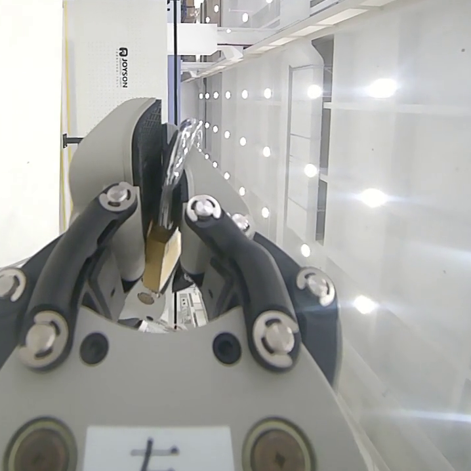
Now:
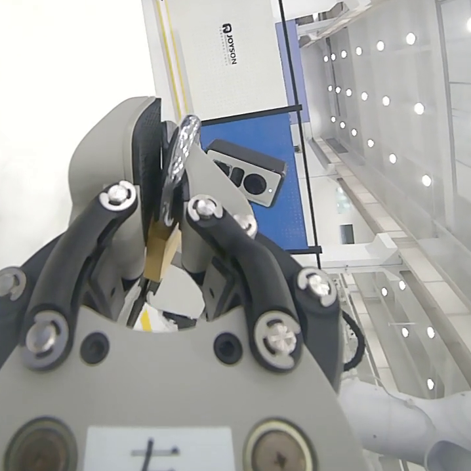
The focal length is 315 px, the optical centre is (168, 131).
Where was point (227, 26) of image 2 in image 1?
[123, 50]
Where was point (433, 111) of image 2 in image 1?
[276, 155]
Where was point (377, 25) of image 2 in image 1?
[244, 76]
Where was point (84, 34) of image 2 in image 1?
[10, 49]
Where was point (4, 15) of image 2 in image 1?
out of view
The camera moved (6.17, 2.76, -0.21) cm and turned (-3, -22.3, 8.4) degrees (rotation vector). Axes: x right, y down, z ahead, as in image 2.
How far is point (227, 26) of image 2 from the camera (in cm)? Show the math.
Same point in image 1: (123, 50)
Lens distortion: small
Corrected for the turn = (123, 50) rotated by (3, 22.3, -8.4) degrees = (234, 29)
Disparity in x = 234 - 227 = 7 px, too small to triangulate
Depth by eye ≈ 286.5 cm
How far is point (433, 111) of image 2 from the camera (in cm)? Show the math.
Same point in image 1: (276, 155)
Lens distortion: too large to triangulate
Depth by eye ≈ 682.4 cm
